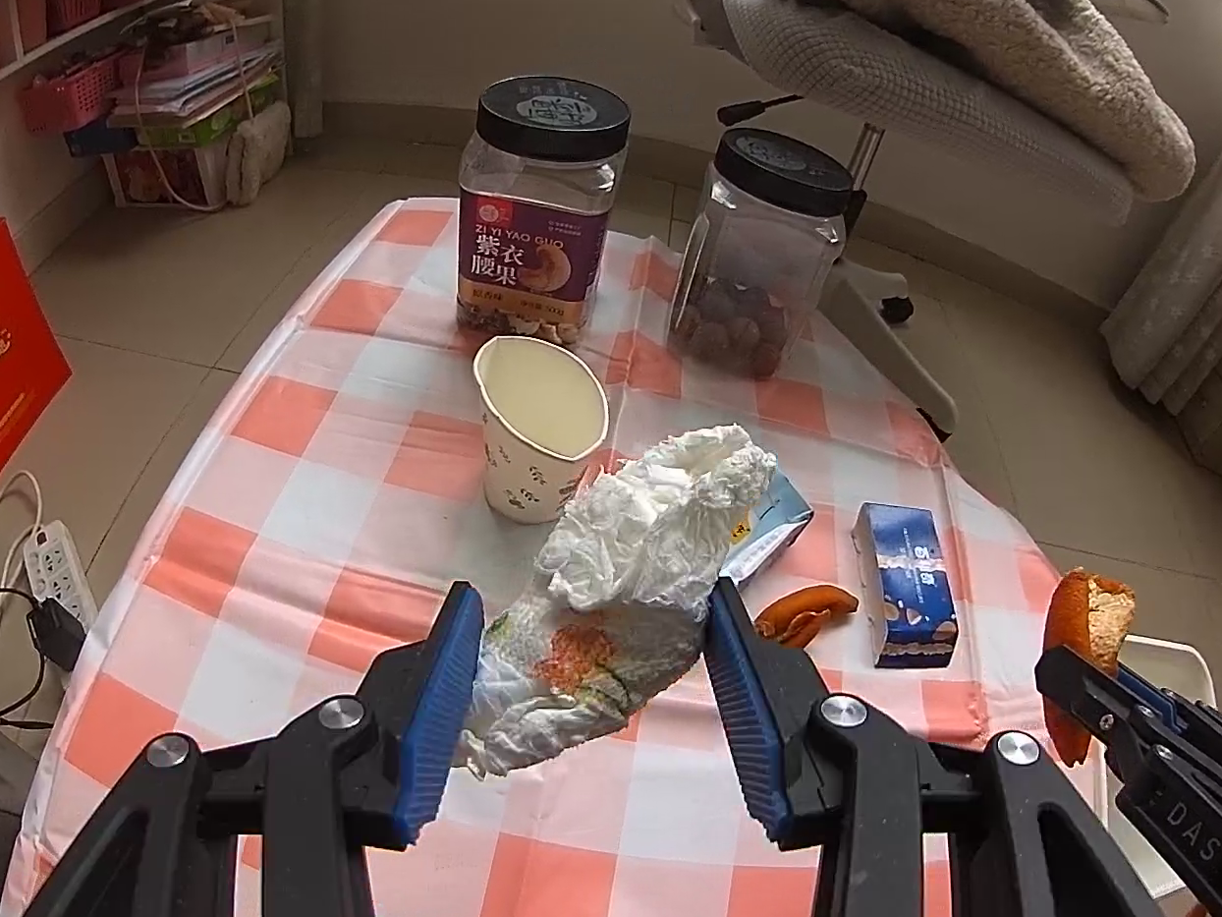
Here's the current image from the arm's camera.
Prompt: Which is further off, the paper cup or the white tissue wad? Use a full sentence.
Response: Comparing the white tissue wad and the paper cup, the more distant object is the paper cup.

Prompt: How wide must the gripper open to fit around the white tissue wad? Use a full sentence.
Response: The physical width of the white tissue wad comes out to 37 millimeters.

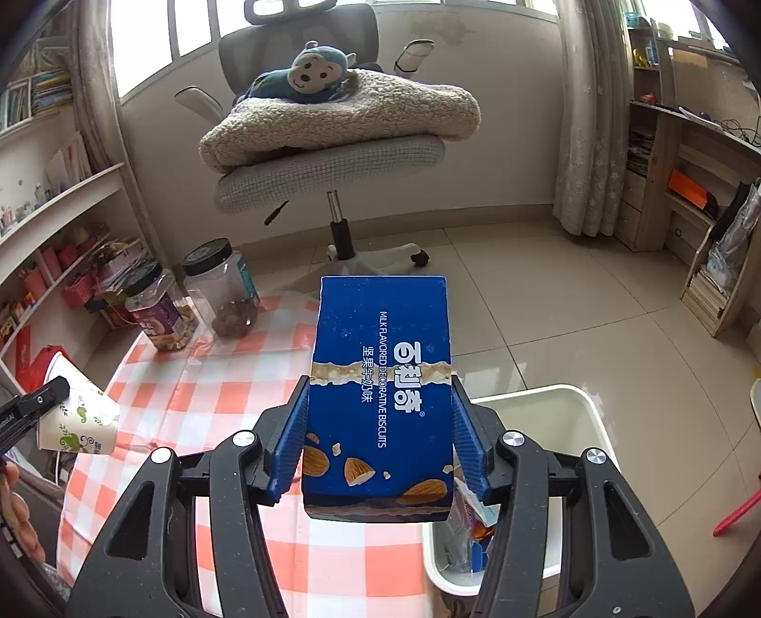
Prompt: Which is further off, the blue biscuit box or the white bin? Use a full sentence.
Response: Comparing the white bin and the blue biscuit box, the more distant object is the white bin.

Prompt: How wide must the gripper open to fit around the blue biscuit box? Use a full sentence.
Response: The physical width of the blue biscuit box comes out to 53 millimeters.

